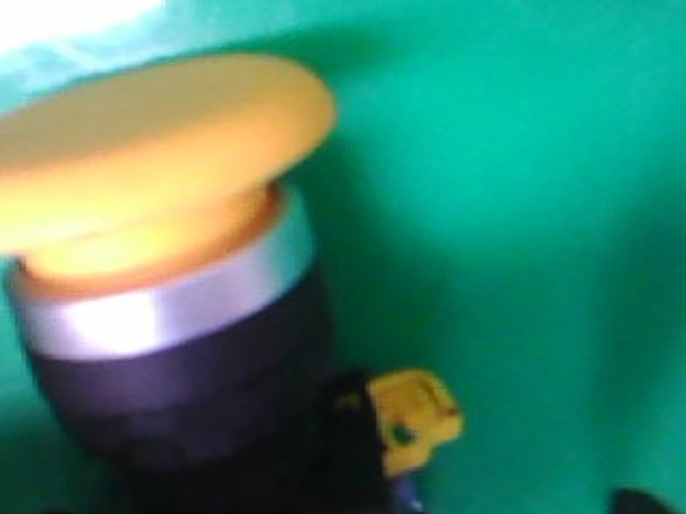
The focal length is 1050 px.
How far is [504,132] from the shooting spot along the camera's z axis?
115 mm

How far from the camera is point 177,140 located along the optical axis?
87mm

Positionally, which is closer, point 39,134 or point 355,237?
point 39,134

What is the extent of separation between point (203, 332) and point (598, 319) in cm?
5.3

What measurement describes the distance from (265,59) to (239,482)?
4.0cm

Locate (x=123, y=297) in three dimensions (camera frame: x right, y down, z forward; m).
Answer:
(-0.019, 0.003, 0.089)

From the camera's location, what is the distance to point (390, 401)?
11.2 centimetres

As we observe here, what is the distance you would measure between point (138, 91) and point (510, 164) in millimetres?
41

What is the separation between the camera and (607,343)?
0.124m

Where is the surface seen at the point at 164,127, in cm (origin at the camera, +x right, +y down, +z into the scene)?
(-1.5, -1.1, 8.9)

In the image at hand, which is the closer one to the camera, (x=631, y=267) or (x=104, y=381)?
(x=104, y=381)

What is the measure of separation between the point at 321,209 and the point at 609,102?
0.109ft

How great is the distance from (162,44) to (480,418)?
5.6cm

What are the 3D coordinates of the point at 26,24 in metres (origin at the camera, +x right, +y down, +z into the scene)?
(-0.032, -0.024, 0.109)

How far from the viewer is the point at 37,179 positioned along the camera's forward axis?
8.7 centimetres

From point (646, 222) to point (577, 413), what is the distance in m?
0.025

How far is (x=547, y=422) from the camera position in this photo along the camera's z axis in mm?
126

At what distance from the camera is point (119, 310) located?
3.53 inches

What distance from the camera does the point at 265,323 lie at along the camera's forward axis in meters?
0.094

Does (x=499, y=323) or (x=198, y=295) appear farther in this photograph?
(x=499, y=323)

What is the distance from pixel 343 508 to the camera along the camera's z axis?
9.5cm
